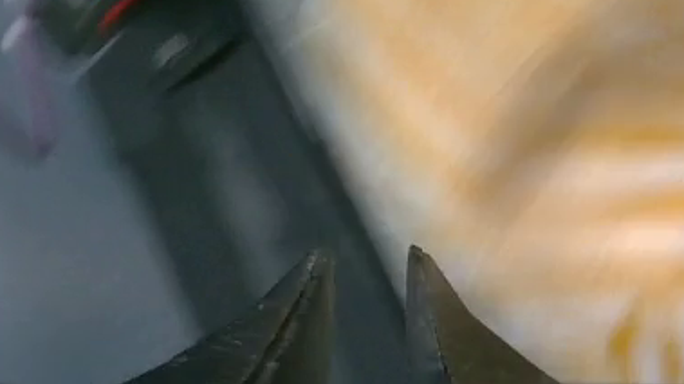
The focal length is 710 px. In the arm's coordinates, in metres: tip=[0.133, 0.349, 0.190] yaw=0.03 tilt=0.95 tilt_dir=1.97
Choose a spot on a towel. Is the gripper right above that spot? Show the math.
Towel: pixel (668, 20)
Spot straight below the gripper: (574, 215)
Offset right in the picture ≈ 0.038 m
Offset up in the picture ≈ 0.082 m
Picture right, in the arm's axes = (cos(yaw), sin(yaw)) = (cos(0.03), sin(0.03)) = (1.000, 0.030)
Picture up, in the arm's axes = (-sin(yaw), cos(yaw)) = (-0.030, 1.000)
Move = offset right · picture right + offset up · picture up = 0.038 · (1.000, 0.030) + 0.082 · (-0.030, 1.000) = (0.036, 0.083) m
Goal = tip + move = (0.133, 0.349) + (0.036, 0.083) = (0.169, 0.432) m
Distance to move = √(0.036² + 0.083²) = 0.090 m
Lined up (within 0.02 m)? 0.090 ≥ 0.02, so no
